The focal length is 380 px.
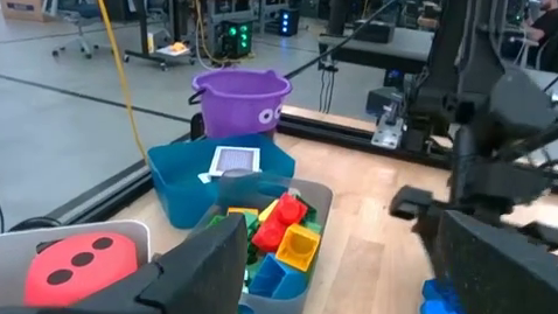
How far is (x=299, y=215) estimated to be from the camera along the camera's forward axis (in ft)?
1.31

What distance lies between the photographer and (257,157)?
575 mm

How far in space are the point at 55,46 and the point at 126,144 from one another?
10.321 ft

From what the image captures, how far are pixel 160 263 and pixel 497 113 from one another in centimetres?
38.1

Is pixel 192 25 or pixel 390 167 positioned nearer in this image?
pixel 390 167

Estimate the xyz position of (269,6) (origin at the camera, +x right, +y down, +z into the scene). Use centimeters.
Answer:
(-12.3, -199.9, 504.0)

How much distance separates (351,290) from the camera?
16.46 inches

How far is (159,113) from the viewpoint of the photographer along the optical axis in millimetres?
3199

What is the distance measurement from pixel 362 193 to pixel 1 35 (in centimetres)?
578.8

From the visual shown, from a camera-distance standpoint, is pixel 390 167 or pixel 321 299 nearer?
pixel 321 299

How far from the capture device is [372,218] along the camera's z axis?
546 millimetres

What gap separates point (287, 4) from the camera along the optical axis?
5.17 metres

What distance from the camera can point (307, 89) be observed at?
11.361 ft

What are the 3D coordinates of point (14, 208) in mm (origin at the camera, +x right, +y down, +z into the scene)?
(-1308, 256, 1960)

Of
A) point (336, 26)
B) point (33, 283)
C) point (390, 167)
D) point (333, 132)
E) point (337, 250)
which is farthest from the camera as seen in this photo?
point (336, 26)

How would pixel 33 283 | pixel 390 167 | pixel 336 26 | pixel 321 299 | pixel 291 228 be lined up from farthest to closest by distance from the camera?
pixel 336 26
pixel 390 167
pixel 321 299
pixel 291 228
pixel 33 283

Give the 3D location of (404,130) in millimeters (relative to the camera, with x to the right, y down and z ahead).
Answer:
(251, -54, 739)

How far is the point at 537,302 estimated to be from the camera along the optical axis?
0.210 ft

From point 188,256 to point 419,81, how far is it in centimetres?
67.2

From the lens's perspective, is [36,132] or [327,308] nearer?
[327,308]

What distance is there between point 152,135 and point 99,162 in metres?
0.47

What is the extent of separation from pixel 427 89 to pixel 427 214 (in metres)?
0.35

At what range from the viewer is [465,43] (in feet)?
1.53
